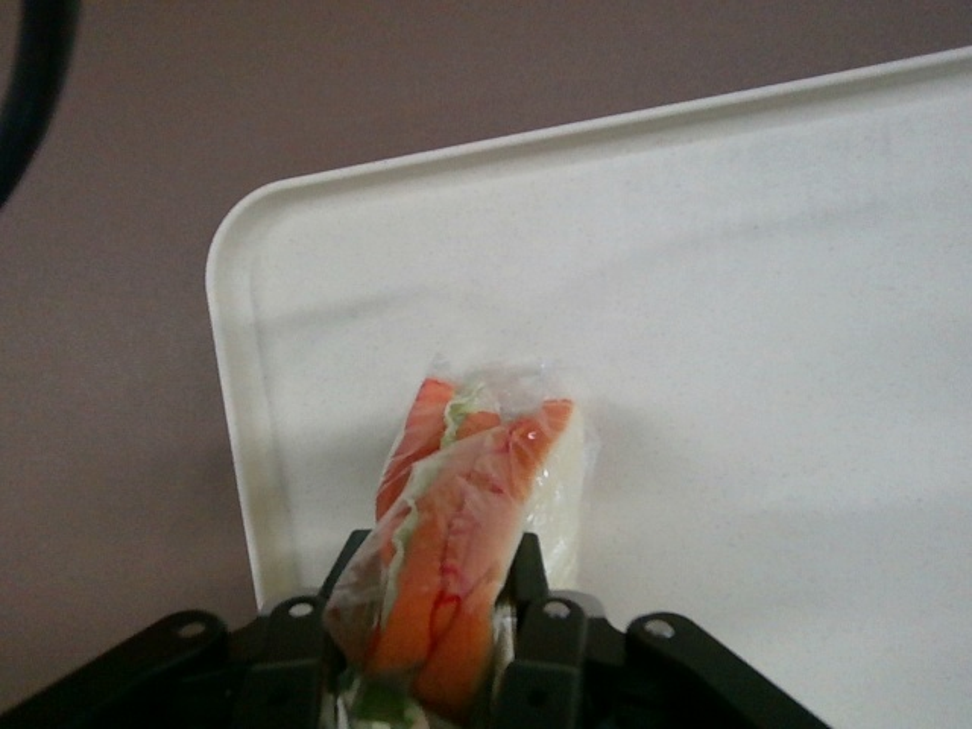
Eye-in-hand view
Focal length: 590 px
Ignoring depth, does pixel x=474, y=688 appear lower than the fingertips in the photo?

Yes.

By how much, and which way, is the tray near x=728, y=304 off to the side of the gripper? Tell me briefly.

Roughly 4 inches to the right for the tray near x=728, y=304.

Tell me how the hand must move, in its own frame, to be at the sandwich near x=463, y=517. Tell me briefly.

Approximately 0 inches to the right, 1 inch up and 1 inch back.

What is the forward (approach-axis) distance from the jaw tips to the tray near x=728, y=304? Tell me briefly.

The tray near x=728, y=304: 2 inches.

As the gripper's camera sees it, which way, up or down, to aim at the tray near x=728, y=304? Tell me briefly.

Head up to aim at the tray near x=728, y=304.

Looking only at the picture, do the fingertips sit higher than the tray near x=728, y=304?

No.

